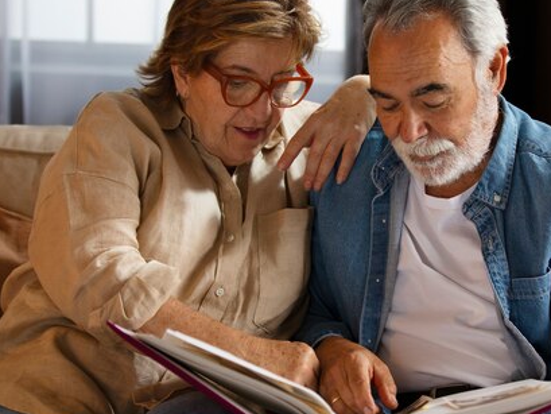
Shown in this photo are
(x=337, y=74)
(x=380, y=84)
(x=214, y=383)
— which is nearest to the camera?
(x=214, y=383)

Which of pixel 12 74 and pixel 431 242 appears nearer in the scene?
pixel 431 242

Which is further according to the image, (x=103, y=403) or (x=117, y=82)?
(x=117, y=82)

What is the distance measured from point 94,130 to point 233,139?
23 cm

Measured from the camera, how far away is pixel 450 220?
1741 millimetres

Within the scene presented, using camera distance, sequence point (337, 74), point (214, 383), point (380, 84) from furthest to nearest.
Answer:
point (337, 74) → point (380, 84) → point (214, 383)

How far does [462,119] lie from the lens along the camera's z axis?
1.65 metres

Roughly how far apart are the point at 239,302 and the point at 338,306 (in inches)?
7.5

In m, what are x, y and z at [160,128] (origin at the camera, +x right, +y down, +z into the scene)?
(-0.20, -0.13, 1.82)

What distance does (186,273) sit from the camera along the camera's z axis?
1.77m

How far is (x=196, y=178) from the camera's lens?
5.91 feet

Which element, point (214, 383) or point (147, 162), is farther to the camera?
point (147, 162)

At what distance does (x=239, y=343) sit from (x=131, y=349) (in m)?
0.26

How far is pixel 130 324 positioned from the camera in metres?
1.58

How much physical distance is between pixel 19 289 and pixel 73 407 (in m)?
0.29

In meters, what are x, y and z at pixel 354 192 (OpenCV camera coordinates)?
(0.14, -0.03, 1.83)

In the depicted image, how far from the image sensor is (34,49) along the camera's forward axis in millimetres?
2951

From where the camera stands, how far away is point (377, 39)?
5.42 feet

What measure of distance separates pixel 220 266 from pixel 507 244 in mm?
485

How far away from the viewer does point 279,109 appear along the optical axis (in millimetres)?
1787

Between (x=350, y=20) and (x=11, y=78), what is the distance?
38.1 inches

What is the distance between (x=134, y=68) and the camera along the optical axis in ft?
9.52

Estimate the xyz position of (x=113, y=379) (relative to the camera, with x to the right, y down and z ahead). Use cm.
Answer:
(-27, 29, 177)
